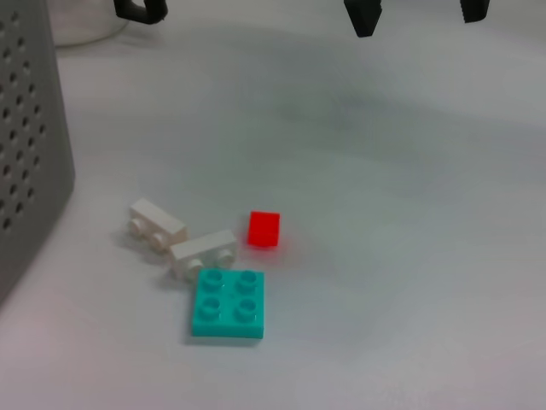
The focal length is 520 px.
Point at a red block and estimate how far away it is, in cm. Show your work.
Position in the image: (264, 226)
Endpoints: (262, 246), (265, 211)
Apparent size = √((265 − 262)² + (246 − 211)²) = 35 px
True size ≈ 1.9 cm
Distance from the camera = focal length × true size / apparent size = 520 × 1.9 / 35 = 28.2 cm
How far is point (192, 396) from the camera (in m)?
0.208
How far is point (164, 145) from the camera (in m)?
0.330
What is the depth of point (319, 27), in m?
0.479
